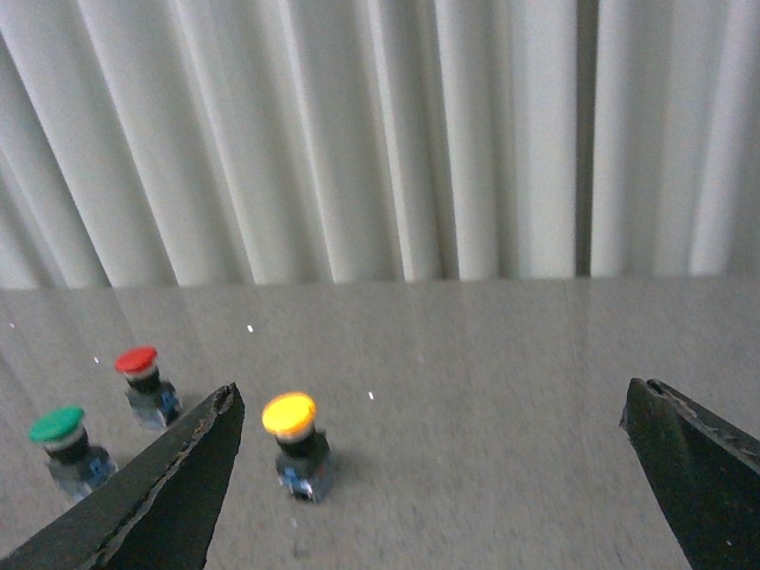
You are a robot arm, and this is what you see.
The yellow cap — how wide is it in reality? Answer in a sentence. I'd put it at 37 millimetres.
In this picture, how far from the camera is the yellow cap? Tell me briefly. Approximately 331 millimetres.
